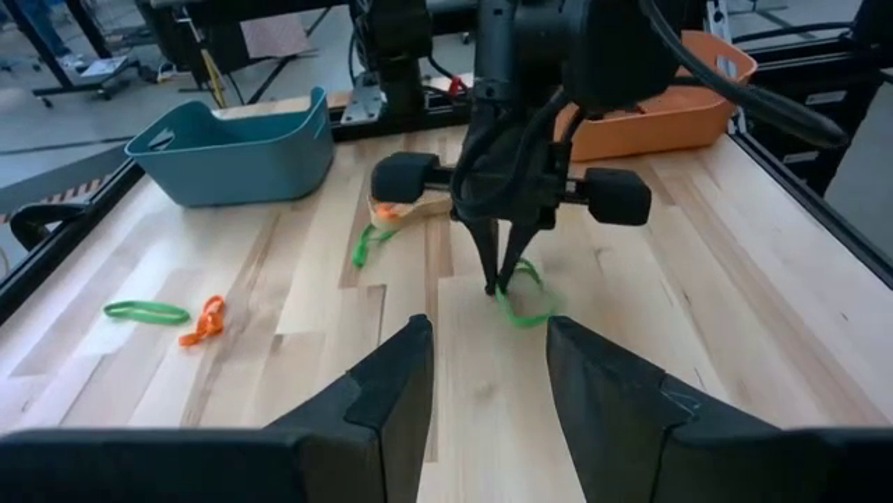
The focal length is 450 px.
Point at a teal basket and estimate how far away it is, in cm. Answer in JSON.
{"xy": [253, 159], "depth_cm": 45.6}
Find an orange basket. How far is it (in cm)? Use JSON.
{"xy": [680, 120], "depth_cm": 44.5}
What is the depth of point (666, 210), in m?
0.41
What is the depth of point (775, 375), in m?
0.28
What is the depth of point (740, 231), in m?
0.37
